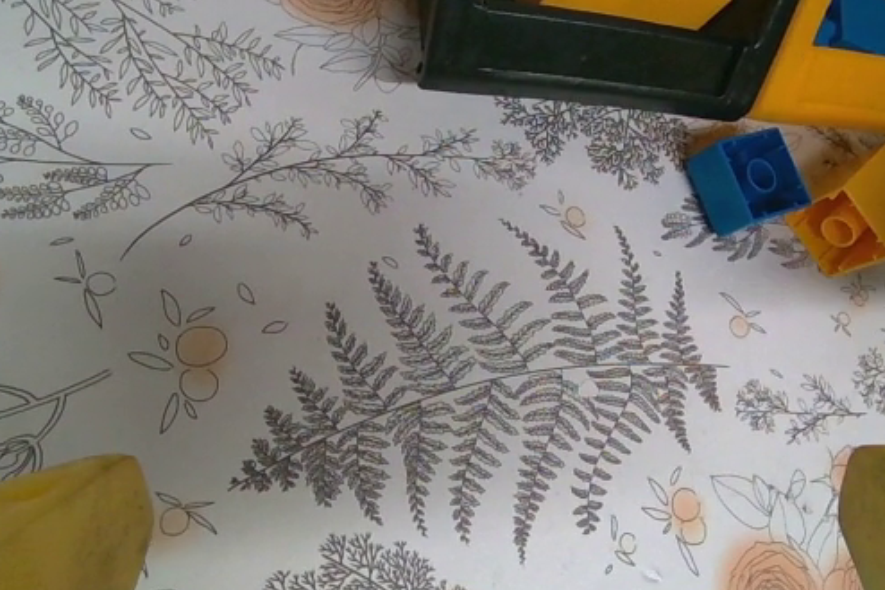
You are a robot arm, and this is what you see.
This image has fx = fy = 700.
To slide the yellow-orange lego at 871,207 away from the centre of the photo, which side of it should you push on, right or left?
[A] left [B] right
[A]
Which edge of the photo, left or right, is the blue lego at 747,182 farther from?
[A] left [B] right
[A]
